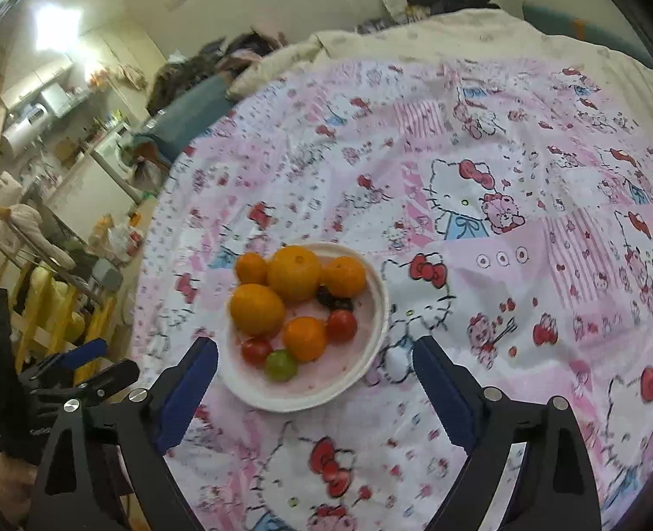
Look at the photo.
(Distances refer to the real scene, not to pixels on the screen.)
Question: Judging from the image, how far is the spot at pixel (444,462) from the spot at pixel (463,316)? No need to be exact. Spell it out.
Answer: thirteen centimetres

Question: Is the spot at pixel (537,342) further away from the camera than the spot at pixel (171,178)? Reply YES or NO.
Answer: NO

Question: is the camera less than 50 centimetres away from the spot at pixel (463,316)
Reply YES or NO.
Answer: YES

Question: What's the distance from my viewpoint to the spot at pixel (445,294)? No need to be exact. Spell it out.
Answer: twenty-four centimetres

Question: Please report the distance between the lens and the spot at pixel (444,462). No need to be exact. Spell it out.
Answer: fifteen centimetres

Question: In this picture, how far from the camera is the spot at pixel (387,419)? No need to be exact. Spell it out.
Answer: twenty centimetres

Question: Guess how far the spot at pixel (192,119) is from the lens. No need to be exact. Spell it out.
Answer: fifty-three centimetres

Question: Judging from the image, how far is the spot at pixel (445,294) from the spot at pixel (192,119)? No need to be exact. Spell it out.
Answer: sixty-six centimetres

